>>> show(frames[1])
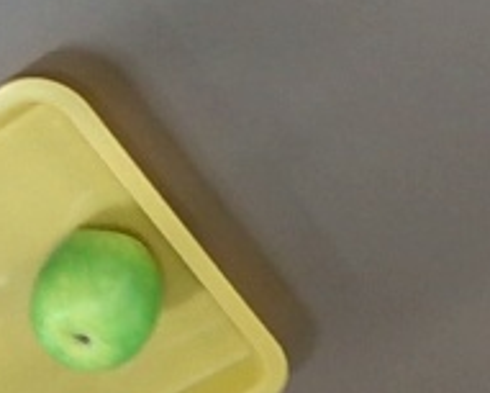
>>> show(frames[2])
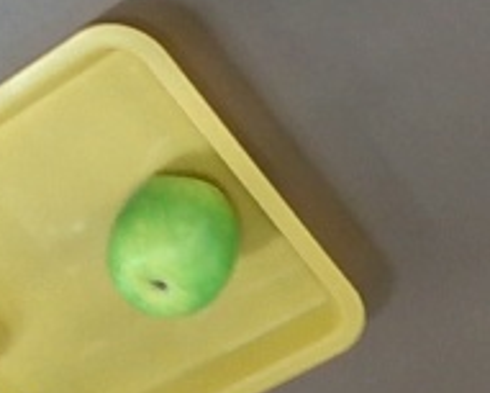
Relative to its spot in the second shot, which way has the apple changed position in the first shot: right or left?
left
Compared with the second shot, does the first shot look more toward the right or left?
right
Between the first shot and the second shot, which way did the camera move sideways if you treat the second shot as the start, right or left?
right
